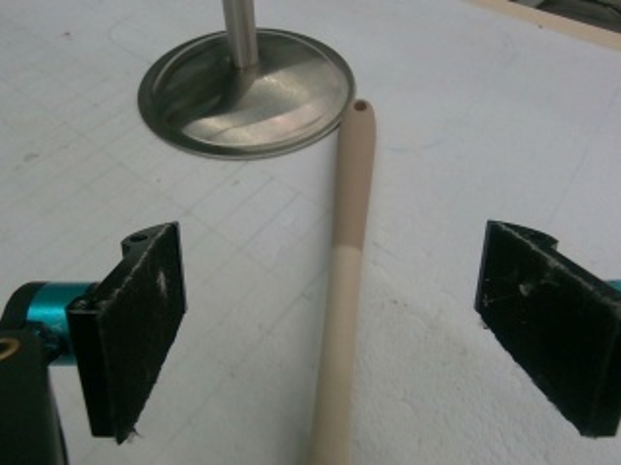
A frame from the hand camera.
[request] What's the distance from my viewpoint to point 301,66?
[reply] The camera is 29.4 centimeters from point 301,66.
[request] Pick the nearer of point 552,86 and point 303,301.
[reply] Point 303,301 is closer.
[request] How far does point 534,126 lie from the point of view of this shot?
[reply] I'd estimate 27.0 centimeters.
